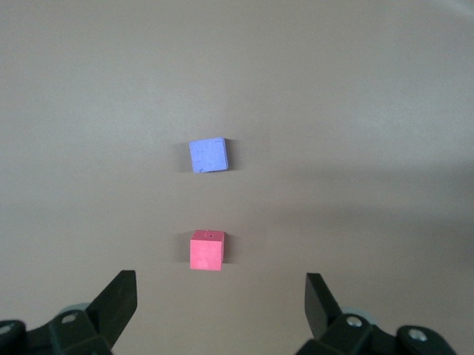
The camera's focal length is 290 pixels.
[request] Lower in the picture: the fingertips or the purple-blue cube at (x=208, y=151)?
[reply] the fingertips
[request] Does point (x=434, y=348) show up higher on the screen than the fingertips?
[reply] no
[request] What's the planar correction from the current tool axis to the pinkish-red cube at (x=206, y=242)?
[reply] 5.3 centimetres to the left and 8.7 centimetres down
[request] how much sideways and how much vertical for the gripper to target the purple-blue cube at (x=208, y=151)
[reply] 4.6 centimetres to the left and 8.3 centimetres up
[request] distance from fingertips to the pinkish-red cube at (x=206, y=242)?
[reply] around 38.7 centimetres
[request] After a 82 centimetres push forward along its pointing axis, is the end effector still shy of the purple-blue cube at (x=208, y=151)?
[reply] no
